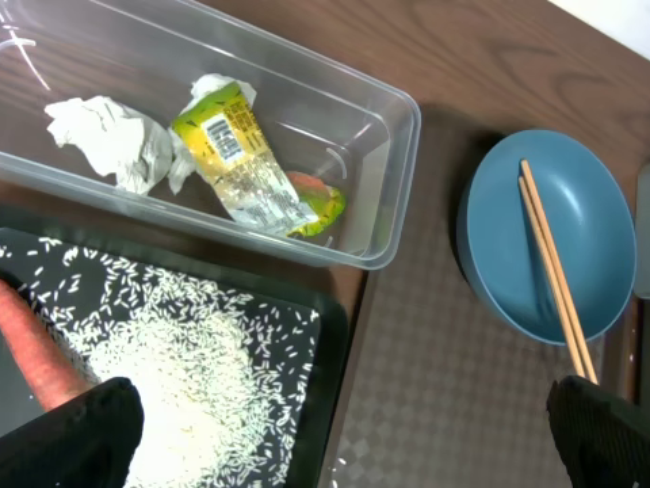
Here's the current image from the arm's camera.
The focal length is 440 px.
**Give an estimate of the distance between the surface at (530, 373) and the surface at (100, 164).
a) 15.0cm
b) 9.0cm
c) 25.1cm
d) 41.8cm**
d) 41.8cm

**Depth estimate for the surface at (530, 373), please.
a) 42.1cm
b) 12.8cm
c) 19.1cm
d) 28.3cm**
a) 42.1cm

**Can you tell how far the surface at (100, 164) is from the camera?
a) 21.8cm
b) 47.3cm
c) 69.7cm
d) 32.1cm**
d) 32.1cm

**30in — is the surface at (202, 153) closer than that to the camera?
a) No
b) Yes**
b) Yes

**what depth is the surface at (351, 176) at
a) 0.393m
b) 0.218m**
a) 0.393m

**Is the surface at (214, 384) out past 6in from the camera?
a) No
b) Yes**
b) Yes

